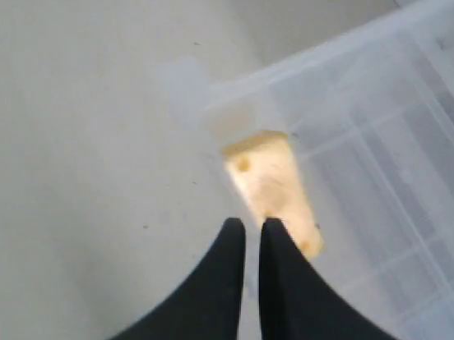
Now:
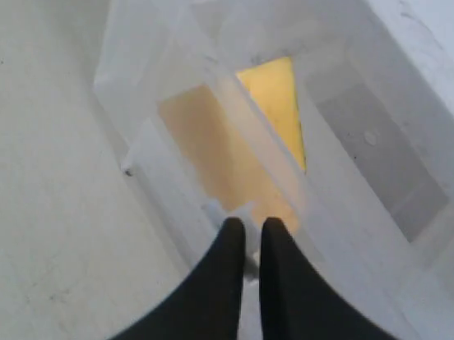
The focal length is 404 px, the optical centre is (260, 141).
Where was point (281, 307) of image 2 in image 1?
on the gripper
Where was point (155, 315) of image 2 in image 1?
on the gripper
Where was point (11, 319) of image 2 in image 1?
hidden
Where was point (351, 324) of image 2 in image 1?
on the gripper
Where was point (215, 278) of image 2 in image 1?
on the gripper
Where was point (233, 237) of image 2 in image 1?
on the gripper
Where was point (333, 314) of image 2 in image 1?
on the gripper
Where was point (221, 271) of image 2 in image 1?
on the gripper
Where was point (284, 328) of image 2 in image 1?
on the gripper
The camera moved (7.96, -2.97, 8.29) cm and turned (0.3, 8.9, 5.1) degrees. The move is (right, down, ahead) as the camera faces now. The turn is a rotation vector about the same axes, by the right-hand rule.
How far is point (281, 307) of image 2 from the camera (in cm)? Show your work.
Same point in image 1: it moves with the camera, so can't triangulate
Depth ≈ 7.5 cm
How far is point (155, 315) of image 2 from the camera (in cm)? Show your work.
Same point in image 1: it moves with the camera, so can't triangulate
Depth ≈ 6.9 cm
